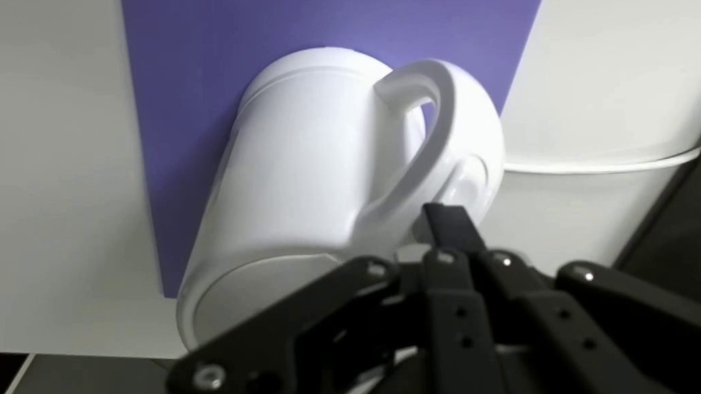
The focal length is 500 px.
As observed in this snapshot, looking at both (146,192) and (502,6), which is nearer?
(502,6)

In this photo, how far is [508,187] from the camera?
39.2 centimetres

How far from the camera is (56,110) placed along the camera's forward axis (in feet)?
1.19

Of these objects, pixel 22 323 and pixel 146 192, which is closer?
pixel 146 192

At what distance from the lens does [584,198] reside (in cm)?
39.7

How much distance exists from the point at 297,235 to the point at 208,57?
0.19 meters

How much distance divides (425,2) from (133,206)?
0.934ft

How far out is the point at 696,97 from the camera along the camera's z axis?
0.34m

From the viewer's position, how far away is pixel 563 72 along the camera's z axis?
330 millimetres

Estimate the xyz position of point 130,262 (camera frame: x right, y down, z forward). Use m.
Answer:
(-0.201, 0.060, 0.460)

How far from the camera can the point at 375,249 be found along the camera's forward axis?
7.51 inches

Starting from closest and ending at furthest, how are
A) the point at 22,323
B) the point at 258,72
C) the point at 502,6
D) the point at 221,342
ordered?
the point at 221,342 → the point at 502,6 → the point at 258,72 → the point at 22,323

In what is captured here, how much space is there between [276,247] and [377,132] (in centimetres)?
9.4

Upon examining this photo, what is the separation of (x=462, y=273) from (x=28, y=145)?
382mm

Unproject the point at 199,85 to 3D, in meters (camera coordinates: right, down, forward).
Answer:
(-0.105, -0.078, 0.344)

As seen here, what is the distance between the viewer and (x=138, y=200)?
1.356ft

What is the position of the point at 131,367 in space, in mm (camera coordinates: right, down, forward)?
(-642, 502, 1488)

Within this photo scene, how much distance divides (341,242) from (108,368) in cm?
144.0

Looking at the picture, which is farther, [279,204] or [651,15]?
[651,15]

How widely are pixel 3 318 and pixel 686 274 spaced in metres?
0.66

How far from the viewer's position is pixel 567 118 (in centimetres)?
35.2

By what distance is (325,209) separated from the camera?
0.20m

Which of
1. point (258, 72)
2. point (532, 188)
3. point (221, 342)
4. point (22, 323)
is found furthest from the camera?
point (22, 323)
